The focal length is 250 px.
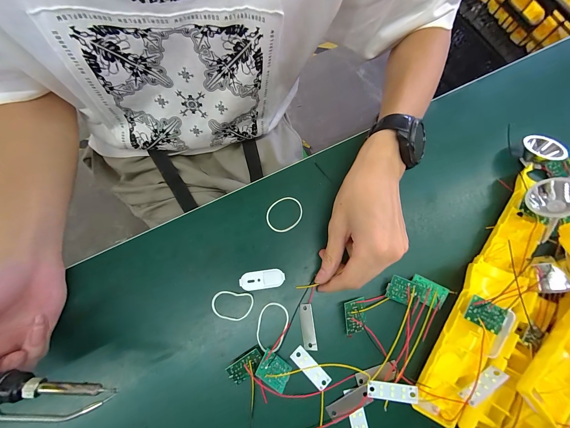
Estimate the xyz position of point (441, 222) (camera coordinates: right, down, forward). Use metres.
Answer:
(0.192, 0.011, 0.302)

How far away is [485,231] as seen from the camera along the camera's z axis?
298 millimetres

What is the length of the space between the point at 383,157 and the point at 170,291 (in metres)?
0.273

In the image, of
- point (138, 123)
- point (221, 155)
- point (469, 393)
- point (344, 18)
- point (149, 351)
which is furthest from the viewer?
point (221, 155)

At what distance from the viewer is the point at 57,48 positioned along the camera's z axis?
23.5cm

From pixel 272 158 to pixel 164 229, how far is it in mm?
229

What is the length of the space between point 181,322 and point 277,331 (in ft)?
0.349

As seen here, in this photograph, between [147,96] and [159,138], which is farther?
[159,138]

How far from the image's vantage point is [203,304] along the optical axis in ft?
0.895

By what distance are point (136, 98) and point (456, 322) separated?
0.444 m

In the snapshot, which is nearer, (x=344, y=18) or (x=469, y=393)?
(x=469, y=393)

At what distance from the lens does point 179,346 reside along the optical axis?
264 millimetres

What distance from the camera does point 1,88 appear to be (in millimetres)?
287

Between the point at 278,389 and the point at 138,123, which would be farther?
the point at 138,123

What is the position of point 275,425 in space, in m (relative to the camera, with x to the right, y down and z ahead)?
(-0.010, 0.214, 0.249)

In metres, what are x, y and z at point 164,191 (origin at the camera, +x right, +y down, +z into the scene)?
(-0.197, -0.037, 0.404)

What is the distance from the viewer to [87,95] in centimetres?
29.0

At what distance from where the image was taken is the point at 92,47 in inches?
9.68

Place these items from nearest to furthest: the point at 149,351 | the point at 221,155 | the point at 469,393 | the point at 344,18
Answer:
1. the point at 469,393
2. the point at 149,351
3. the point at 344,18
4. the point at 221,155

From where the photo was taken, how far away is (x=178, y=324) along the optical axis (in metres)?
0.270

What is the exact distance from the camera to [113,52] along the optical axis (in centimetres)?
25.9

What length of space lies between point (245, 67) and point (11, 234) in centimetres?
29.6

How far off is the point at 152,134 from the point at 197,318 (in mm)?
263
